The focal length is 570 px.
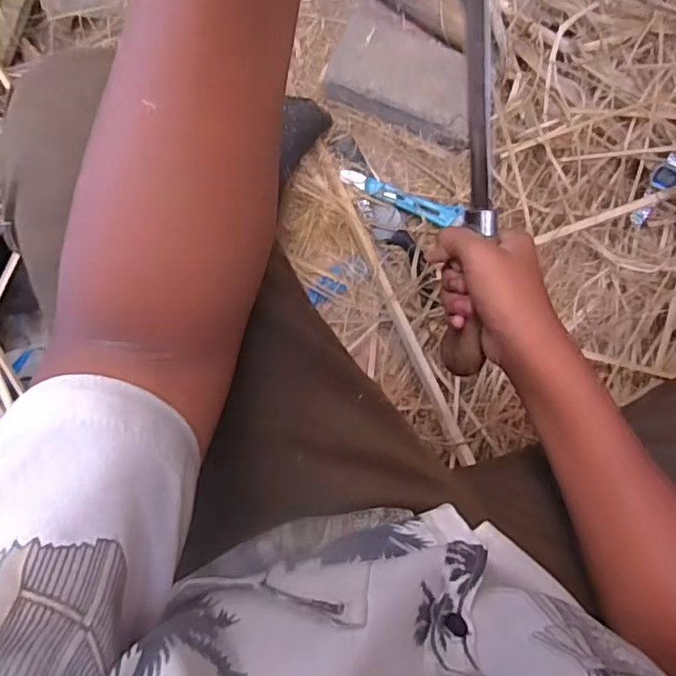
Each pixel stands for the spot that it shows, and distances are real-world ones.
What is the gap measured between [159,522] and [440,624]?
0.137 m

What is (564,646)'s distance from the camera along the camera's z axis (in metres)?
0.262

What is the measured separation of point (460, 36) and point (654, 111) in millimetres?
266

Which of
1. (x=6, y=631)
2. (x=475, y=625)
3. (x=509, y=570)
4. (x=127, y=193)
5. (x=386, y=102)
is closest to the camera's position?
(x=6, y=631)

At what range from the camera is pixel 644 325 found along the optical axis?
0.681 meters

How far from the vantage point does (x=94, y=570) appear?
195 millimetres

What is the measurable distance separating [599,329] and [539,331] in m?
0.370

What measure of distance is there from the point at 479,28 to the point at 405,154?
355 millimetres

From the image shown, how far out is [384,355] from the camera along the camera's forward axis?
2.417ft

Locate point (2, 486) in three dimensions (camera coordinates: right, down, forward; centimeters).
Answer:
(-10.8, 4.6, 20.3)

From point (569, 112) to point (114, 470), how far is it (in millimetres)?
623

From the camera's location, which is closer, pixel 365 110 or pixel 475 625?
pixel 475 625

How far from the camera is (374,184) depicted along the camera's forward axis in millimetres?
720

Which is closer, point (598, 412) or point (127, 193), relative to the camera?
point (127, 193)

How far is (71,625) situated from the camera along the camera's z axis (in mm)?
189

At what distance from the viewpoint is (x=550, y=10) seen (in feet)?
2.276

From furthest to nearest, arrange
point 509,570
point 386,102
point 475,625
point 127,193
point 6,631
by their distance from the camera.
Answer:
point 386,102
point 509,570
point 475,625
point 127,193
point 6,631

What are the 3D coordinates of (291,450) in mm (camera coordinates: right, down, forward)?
(-27, 65, 366)

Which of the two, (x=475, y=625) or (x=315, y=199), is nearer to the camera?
(x=475, y=625)

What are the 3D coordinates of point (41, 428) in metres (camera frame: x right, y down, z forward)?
(-0.103, 0.029, 0.215)

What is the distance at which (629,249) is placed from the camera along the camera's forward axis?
0.700 meters

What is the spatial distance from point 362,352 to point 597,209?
1.159 ft

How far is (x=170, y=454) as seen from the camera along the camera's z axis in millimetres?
233
